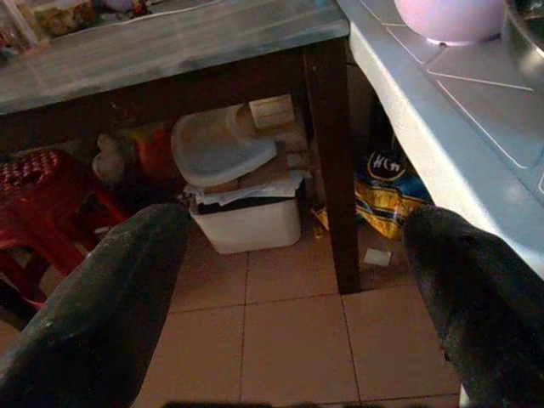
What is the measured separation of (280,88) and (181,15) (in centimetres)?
33.3

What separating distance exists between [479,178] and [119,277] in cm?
18.4

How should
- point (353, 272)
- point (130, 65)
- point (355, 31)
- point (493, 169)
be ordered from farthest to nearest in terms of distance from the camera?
point (353, 272), point (130, 65), point (355, 31), point (493, 169)

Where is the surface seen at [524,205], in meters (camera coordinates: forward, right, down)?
(0.161, 0.116, 0.001)

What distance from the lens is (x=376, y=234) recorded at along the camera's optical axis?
40.52 inches

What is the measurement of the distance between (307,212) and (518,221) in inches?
37.11

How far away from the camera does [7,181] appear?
867 millimetres

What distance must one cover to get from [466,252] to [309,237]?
1.01 metres

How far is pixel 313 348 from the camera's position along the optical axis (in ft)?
2.75

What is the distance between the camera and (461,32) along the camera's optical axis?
0.951ft

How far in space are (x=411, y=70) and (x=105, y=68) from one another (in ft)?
1.48

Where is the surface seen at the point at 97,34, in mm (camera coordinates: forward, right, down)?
(742, -385, -366)

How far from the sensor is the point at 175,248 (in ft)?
0.30

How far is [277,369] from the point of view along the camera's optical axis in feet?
2.70

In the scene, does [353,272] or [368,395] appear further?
[353,272]

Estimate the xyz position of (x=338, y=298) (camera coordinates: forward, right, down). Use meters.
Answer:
(0.914, 0.167, 0.252)

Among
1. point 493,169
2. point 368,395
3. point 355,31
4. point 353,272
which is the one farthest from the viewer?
point 353,272

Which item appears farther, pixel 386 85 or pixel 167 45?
pixel 167 45

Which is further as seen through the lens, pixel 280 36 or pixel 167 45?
pixel 167 45

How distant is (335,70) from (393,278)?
2.032 ft

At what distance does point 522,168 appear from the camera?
0.18m

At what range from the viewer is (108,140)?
112.8cm

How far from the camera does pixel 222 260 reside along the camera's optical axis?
1087 millimetres
